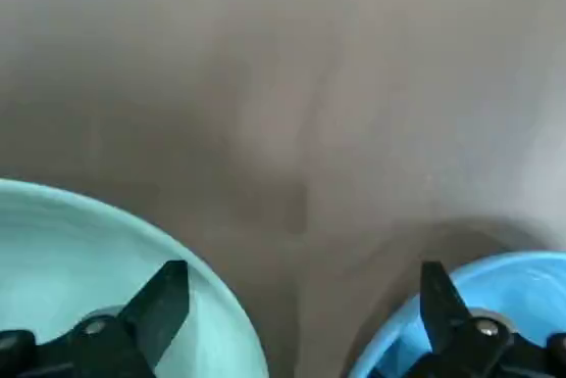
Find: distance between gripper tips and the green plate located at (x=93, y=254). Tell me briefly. About 0.078m from the green plate located at (x=93, y=254).
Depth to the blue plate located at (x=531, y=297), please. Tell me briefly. Depth: 0.200m.
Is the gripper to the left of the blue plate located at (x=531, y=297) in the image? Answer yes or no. yes
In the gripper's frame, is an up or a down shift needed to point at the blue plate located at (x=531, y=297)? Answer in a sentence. The gripper should go down.
